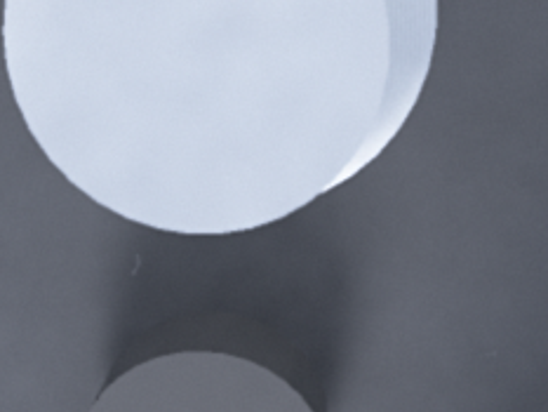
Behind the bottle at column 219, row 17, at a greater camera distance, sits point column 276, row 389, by 12.4 cm.
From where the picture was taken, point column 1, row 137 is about 21.1 cm away.
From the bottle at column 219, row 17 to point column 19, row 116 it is 14.5 cm.
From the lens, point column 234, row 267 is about 21.6 cm away.
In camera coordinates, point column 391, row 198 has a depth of 21.0 cm.
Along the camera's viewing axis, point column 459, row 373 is 22.0 cm out.
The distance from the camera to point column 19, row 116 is 20.9 cm.
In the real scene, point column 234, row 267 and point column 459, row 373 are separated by 5.9 cm, point to point.
